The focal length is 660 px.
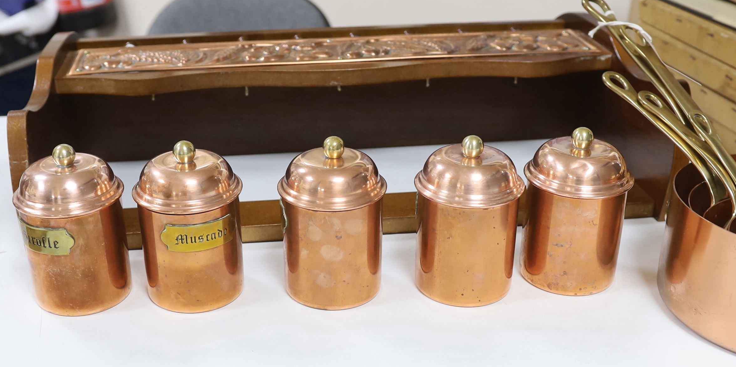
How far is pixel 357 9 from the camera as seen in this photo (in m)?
2.24

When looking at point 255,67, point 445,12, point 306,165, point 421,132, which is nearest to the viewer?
point 306,165

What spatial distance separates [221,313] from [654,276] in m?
0.49

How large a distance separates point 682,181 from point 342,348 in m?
0.41

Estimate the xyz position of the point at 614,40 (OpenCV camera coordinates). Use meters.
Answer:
(0.36, -0.21, 0.96)

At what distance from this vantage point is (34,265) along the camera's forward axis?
0.67 m

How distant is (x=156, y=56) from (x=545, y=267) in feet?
2.00

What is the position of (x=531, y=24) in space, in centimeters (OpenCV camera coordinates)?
(27, -26, 108)

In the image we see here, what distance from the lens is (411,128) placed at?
108cm

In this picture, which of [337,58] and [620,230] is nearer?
[620,230]

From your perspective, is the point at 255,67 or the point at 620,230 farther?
the point at 255,67

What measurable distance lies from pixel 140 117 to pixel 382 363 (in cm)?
59

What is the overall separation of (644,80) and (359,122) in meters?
0.43

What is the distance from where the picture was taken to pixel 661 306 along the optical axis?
716 mm

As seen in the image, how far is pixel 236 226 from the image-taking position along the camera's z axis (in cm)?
68

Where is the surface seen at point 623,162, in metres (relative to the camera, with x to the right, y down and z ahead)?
(0.27, -0.02, 0.69)

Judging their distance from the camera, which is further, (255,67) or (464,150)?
(255,67)

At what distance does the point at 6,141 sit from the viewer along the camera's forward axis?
1124 millimetres

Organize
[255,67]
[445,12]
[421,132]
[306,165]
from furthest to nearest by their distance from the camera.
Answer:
[445,12]
[421,132]
[255,67]
[306,165]

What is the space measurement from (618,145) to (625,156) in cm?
2

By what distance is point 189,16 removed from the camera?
4.72 feet

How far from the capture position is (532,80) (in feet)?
3.51

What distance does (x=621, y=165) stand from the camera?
0.68m
